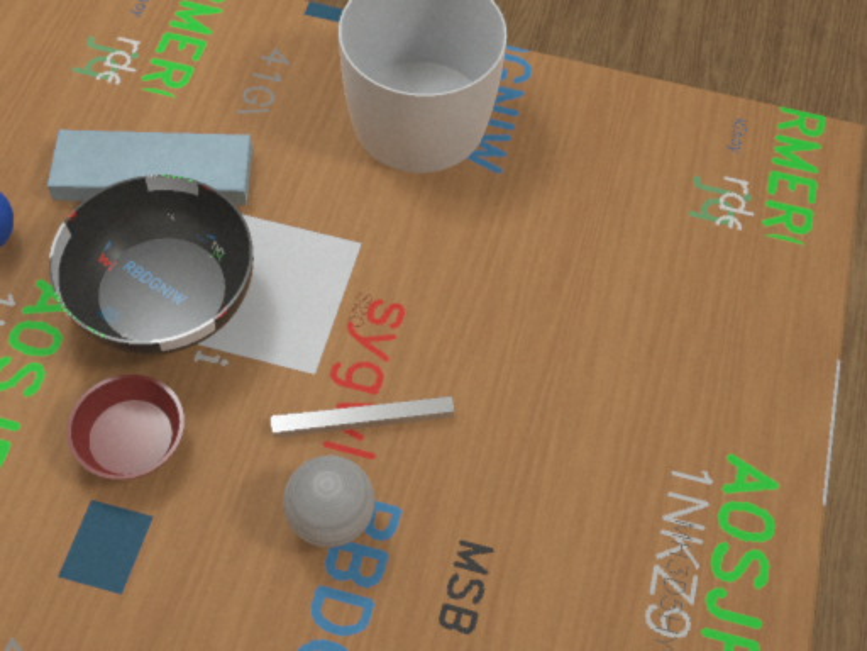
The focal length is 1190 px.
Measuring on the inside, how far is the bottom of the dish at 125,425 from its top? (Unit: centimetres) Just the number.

1.3

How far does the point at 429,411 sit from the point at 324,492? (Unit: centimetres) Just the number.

8.4

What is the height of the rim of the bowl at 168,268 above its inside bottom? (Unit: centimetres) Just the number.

3.3

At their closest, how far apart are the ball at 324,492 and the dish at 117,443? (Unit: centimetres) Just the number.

5.9

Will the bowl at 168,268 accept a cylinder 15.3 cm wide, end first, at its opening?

no

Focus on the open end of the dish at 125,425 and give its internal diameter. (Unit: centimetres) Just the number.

5.2

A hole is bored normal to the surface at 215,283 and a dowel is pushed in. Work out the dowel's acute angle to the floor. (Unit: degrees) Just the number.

88

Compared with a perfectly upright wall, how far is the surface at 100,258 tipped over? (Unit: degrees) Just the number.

47

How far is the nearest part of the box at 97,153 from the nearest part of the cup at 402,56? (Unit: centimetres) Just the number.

5.8

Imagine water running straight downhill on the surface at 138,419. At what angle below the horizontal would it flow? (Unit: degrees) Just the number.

0

